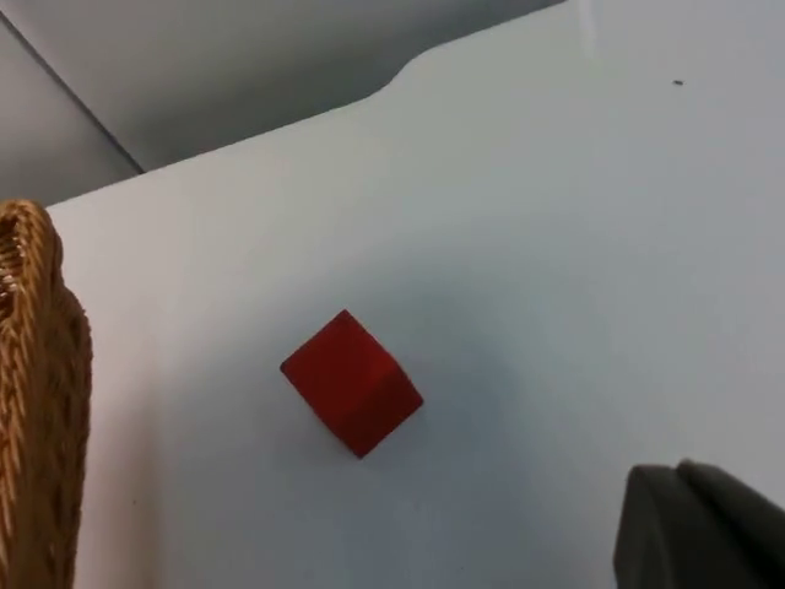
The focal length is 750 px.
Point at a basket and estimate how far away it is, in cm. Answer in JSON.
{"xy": [28, 233], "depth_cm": 37.0}
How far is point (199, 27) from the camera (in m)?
0.574
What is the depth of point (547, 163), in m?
0.483
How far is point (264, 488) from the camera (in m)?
0.427
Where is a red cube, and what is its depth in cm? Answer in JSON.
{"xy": [347, 377], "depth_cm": 38.7}
